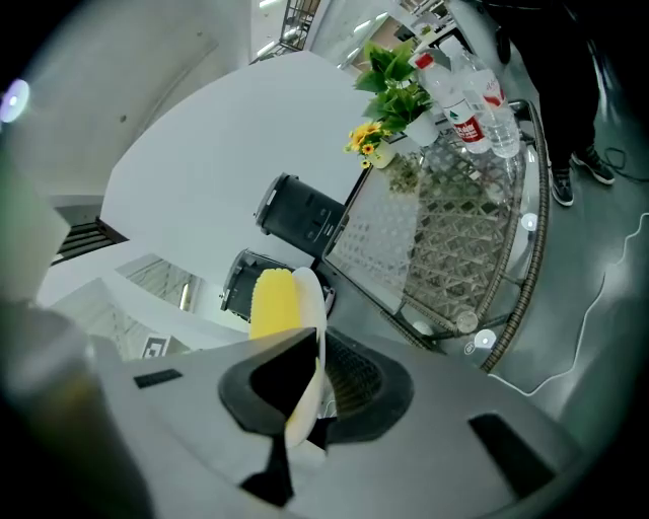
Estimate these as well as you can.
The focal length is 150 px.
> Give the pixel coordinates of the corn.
(275, 302)
